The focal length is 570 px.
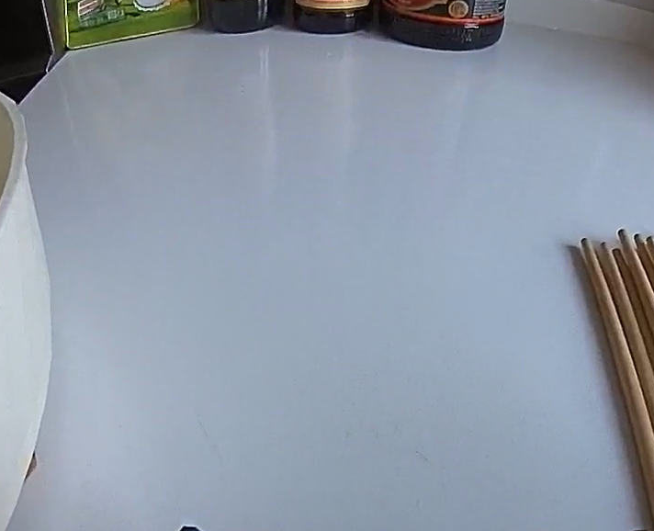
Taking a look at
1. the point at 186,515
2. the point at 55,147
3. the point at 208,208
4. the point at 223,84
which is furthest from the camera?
the point at 223,84

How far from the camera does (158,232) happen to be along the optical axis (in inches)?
10.07

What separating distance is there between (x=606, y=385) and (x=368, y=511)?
0.103 m

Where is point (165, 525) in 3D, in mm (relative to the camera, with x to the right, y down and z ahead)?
(-52, 77, 156)

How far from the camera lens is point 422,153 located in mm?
298

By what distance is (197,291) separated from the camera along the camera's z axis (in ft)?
0.745

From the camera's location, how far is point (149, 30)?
45.5 cm

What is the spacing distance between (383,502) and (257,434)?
0.156 ft

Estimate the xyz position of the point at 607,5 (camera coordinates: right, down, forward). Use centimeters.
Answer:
(25.2, -26.6, 45.5)

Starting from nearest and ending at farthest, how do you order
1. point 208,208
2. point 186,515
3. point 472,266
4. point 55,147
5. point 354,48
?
point 186,515, point 472,266, point 208,208, point 55,147, point 354,48

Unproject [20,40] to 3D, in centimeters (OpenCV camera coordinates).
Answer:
(-27.4, -21.1, 42.0)

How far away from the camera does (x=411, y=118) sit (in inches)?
12.93

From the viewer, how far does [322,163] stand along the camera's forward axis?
0.292m

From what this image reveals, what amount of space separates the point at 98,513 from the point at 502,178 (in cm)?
24.1

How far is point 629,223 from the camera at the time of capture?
0.259m

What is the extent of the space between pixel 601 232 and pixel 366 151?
0.129 meters

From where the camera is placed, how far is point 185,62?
1.324 feet

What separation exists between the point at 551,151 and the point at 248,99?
0.188 metres

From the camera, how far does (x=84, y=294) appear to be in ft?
0.754

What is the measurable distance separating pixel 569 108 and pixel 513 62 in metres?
0.076

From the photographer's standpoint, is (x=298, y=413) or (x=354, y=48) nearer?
(x=298, y=413)

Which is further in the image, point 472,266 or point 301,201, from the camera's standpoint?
point 301,201

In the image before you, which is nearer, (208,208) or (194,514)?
(194,514)
